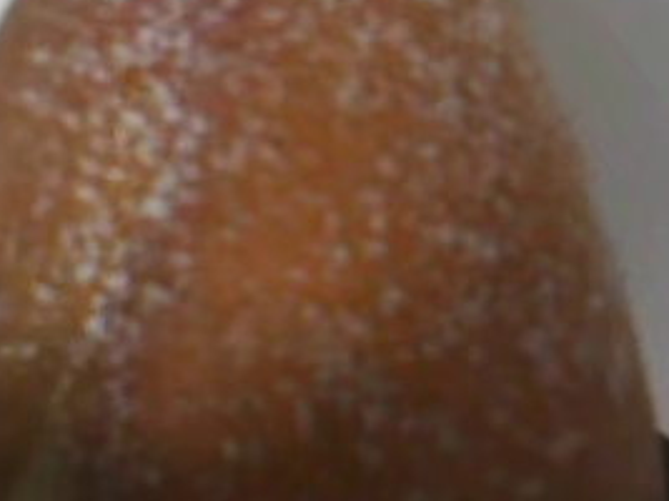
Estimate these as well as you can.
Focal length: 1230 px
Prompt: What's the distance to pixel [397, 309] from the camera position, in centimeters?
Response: Somewhere near 8.0cm.

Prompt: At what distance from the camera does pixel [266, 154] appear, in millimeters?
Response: It's about 82mm away.

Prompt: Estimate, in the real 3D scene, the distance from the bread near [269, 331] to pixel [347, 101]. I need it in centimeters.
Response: About 1.7cm.

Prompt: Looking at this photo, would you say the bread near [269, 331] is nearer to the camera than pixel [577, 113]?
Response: Yes

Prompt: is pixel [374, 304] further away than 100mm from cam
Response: No

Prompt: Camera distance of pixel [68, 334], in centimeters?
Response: 8.2cm, roughly.

